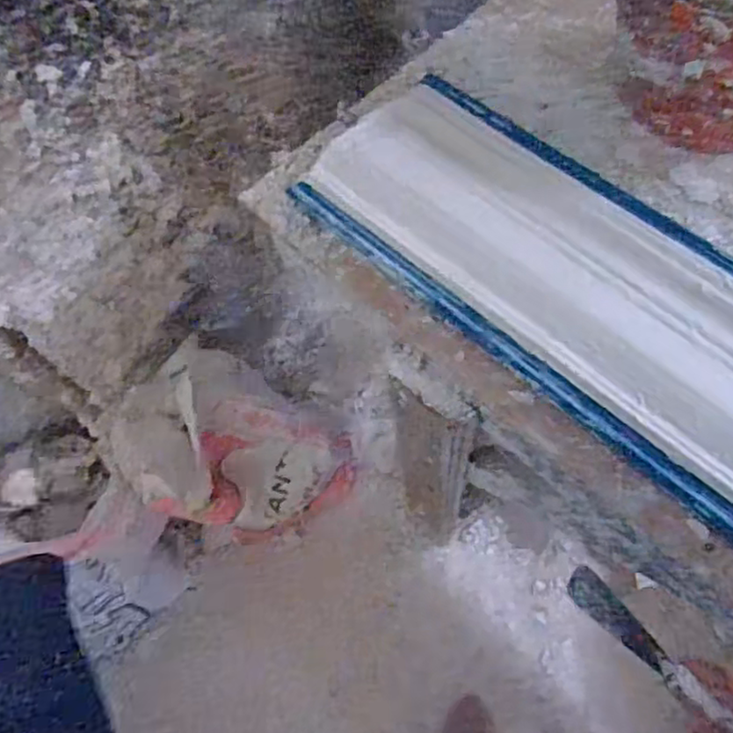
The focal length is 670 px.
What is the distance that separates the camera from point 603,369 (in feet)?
1.69

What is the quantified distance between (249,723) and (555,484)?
933 mm

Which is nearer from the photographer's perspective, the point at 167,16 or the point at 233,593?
the point at 167,16

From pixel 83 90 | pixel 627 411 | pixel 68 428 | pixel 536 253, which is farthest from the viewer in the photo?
pixel 68 428

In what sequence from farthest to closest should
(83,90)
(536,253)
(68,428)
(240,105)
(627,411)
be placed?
(68,428) → (240,105) → (83,90) → (536,253) → (627,411)

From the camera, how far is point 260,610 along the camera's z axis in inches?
53.49

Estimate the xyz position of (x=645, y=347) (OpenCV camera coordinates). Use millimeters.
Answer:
(220, -15, 510)

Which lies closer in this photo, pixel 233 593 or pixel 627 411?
pixel 627 411

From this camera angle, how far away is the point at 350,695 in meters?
1.25

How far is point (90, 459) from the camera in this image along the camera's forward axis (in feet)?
3.98

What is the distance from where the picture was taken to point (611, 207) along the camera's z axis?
55.8 cm

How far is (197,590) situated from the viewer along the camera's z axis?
137.6cm

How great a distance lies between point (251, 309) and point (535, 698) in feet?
2.77

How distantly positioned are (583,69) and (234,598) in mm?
1133

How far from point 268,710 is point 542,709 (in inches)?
19.41

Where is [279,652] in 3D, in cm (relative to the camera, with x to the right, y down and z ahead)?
(-15.8, 53.2, 132.7)

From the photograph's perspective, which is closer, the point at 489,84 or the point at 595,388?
the point at 595,388

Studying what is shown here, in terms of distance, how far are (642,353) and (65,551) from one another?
3.245 feet

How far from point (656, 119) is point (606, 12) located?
6.09 inches

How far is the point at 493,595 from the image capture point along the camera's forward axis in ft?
4.13

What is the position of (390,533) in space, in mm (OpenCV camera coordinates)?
(51, 314, 1310)

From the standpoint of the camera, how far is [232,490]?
112.2 centimetres

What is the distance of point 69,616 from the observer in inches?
45.47
